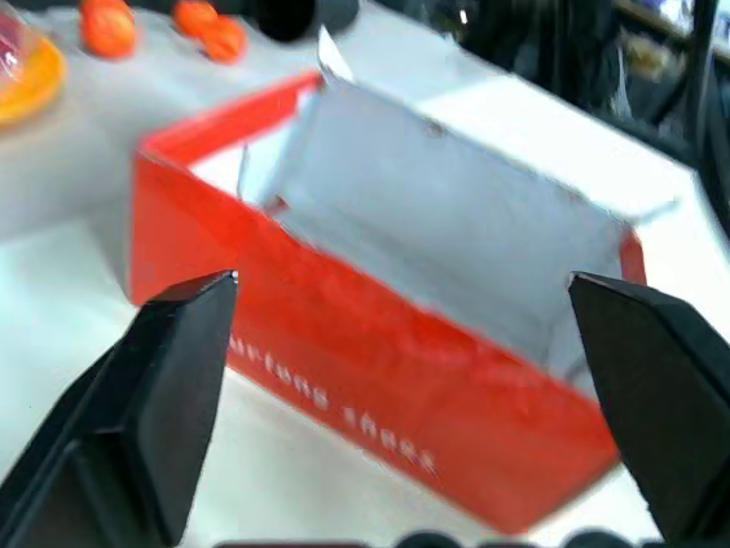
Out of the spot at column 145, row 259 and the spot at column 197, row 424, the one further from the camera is the spot at column 145, row 259.
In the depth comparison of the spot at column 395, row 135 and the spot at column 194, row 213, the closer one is the spot at column 194, row 213.
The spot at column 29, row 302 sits 8.0 inches from the camera.
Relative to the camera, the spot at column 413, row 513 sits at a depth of 7.3 inches.
